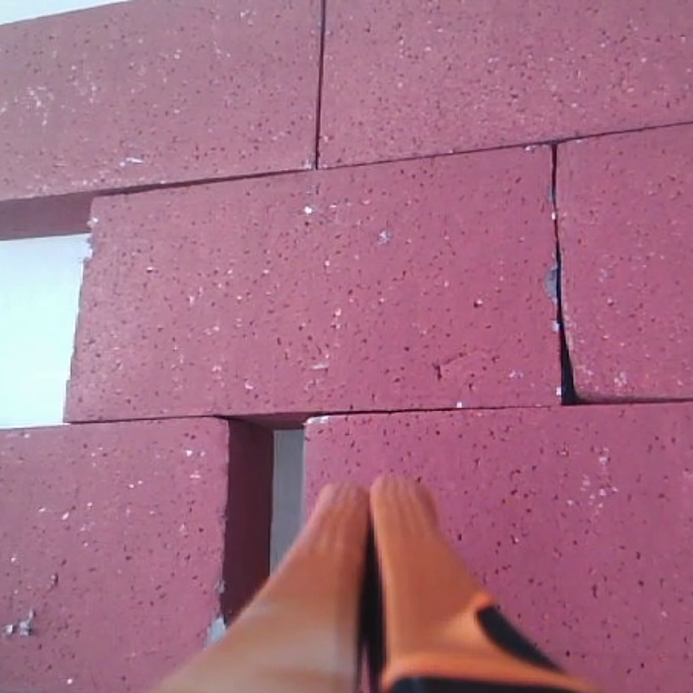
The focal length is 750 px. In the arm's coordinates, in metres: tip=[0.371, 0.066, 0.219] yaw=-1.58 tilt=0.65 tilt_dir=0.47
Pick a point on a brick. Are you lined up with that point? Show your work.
Brick: at (676, 548)
Going straight down, the gripper lands at: (524, 516)
Gap right in the image ~ 0.055 m
Gap up in the image ~ -0.009 m
Image right, in the arm's axes = (cos(yaw), sin(yaw)) = (cos(-1.58), sin(-1.58)) = (-0.009, -1.000)
Image up, in the arm's axes = (-sin(yaw), cos(yaw)) = (1.000, -0.009)
Move = gap right * image right + gap up * image up = 0.055 * (-0.009, -1.000) + (-0.009) * (1.000, -0.009) = (-0.009, -0.055) m
Target = tip + move = (0.371, 0.066) + (-0.009, -0.055) = (0.362, 0.011) m
Distance to move = sqrt((-0.009)**2 + (-0.055)**2) = 0.056 m
Lined up (within 0.02 m)? 0.056 >= 0.02, so no
